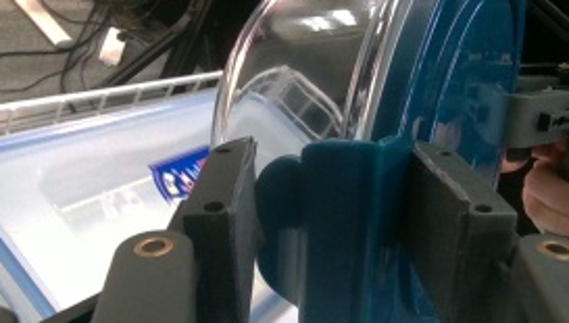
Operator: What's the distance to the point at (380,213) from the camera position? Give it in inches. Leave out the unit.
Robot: 4.0
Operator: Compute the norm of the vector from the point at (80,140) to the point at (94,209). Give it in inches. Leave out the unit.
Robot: 1.4
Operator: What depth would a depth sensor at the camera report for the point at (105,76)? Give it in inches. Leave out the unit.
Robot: 67.1
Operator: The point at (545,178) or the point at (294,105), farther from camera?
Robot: point at (545,178)
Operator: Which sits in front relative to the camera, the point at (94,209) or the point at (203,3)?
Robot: point at (94,209)
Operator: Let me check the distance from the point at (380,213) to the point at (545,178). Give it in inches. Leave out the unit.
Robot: 8.4
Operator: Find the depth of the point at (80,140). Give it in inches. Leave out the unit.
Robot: 7.9
